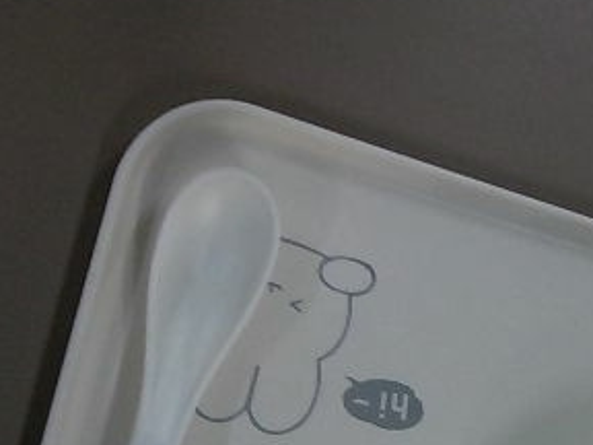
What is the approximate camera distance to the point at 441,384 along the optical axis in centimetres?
35.4

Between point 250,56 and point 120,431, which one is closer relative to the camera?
point 120,431

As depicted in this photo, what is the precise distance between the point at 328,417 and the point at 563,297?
0.333 ft

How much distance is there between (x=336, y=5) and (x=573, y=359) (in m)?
0.163

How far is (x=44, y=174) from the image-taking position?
353 mm

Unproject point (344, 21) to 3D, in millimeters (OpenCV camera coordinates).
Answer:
(19, -77, 371)

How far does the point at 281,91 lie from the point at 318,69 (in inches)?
0.67

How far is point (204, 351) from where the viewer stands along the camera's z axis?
0.337 metres

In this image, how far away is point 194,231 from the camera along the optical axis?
1.122 feet

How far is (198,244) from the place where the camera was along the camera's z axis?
341mm

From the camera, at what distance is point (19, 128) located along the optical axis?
1.163ft

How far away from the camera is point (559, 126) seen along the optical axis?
37.4 centimetres

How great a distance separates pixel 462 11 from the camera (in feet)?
1.235

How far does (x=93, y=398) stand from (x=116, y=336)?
0.023m

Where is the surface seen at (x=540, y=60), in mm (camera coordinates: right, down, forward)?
(96, -64, 377)

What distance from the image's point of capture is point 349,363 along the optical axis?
1.148ft

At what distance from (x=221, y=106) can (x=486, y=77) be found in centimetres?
10.4

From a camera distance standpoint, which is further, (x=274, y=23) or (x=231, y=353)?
(x=274, y=23)

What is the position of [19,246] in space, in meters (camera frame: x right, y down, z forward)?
(-0.099, 0.009, 0.348)

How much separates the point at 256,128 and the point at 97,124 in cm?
5.8

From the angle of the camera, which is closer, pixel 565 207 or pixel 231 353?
pixel 231 353
